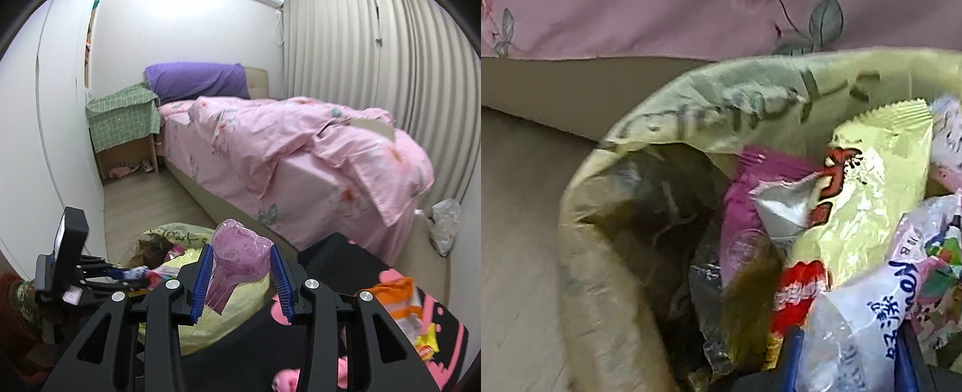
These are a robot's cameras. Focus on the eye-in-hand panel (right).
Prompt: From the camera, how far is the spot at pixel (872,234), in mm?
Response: 139 mm

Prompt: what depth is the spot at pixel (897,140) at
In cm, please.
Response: 16.5 cm

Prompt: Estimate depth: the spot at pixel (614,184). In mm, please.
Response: 173 mm

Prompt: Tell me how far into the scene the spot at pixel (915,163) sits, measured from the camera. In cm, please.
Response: 15.7 cm

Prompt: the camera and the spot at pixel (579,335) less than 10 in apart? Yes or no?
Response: yes

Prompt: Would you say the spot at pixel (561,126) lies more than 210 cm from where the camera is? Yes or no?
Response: no

